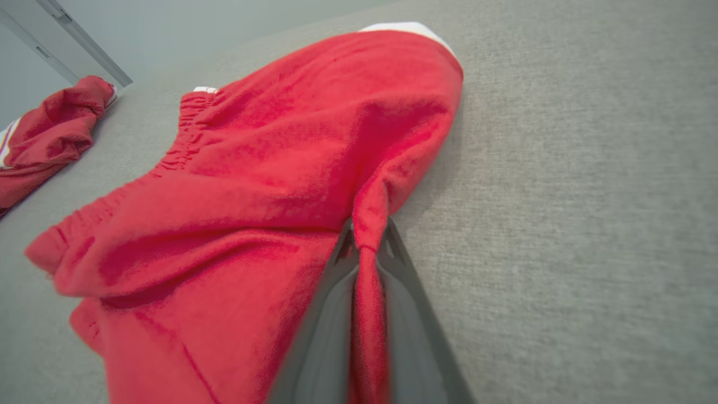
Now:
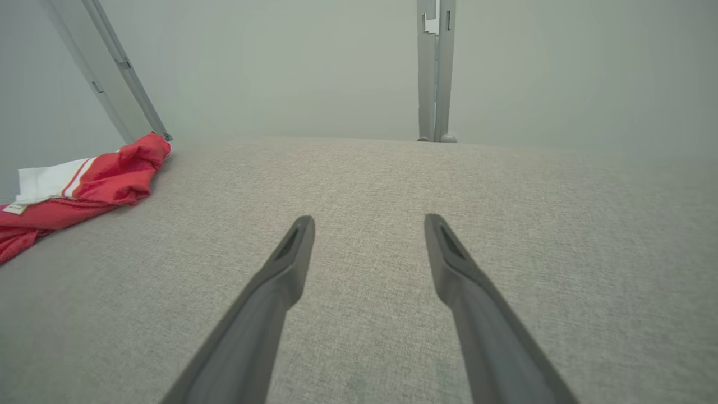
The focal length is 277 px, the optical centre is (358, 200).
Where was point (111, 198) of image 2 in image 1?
[44, 157]
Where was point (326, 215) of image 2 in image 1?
hidden
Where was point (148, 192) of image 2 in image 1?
[89, 140]
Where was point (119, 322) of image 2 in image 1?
[56, 293]
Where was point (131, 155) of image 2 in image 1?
[59, 103]
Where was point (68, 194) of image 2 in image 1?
[1, 164]
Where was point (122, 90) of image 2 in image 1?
[73, 49]
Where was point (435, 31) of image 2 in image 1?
out of view
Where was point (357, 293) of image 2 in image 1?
hidden
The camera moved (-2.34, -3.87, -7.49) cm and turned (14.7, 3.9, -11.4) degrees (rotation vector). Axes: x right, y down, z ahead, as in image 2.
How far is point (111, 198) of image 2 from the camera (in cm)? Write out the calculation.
Match in image 1: (44, 157)
Lens distortion: too large to triangulate
Depth ≈ 31.8 cm
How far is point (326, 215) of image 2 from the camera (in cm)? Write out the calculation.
Match in image 1: hidden, so can't triangulate
Depth ≈ 26.9 cm
